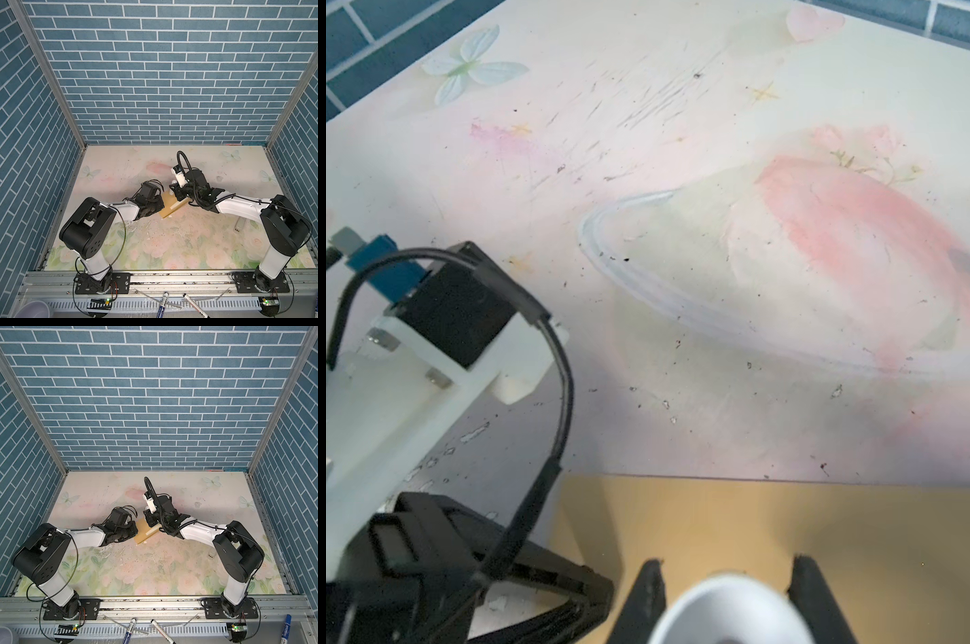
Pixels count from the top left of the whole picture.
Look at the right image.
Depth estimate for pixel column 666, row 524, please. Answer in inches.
8.5 inches
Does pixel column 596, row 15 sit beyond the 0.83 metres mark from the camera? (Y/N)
N
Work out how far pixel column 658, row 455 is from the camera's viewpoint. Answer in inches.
9.2 inches
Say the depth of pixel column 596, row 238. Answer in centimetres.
31.7 centimetres
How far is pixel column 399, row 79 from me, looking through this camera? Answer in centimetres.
48.5 centimetres
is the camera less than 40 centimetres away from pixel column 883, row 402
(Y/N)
Y
